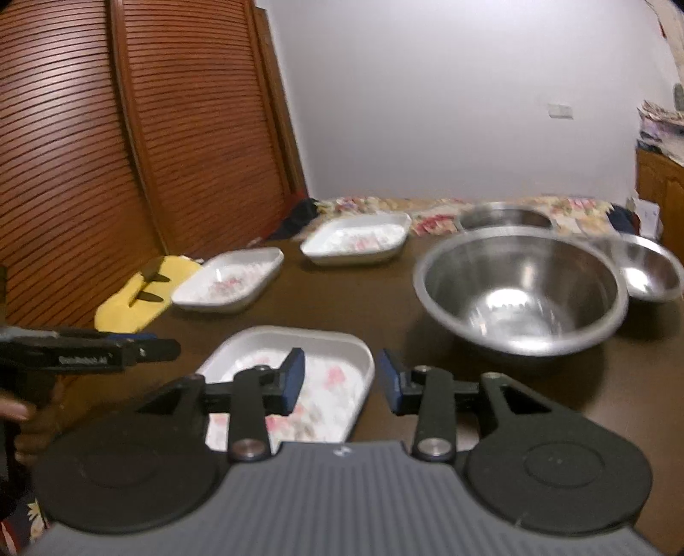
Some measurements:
Depth estimate for point [608, 199], please. Use a full sentence. Answer: Point [608, 199] is at a depth of 1.58m.
I want to know how far point [346, 284] is from the camera. Use a full sentence. Answer: The z-distance from the camera to point [346, 284] is 0.38m.
distance camera point [428, 134]
Use a full sentence. Answer: The z-distance from the camera to point [428, 134] is 1.94m.
Am I right that point [467, 351] is closer to the camera than point [408, 102], or not? Yes or no? Answer: yes
Give me the range from the camera to point [352, 91]. Use a full sentence. Answer: Relative to the camera, point [352, 91] sits at a depth of 1.97m.
Could you estimate how far point [170, 329] is from the camera? Use a full sentence. Answer: The camera is separated from point [170, 329] by 0.36m.
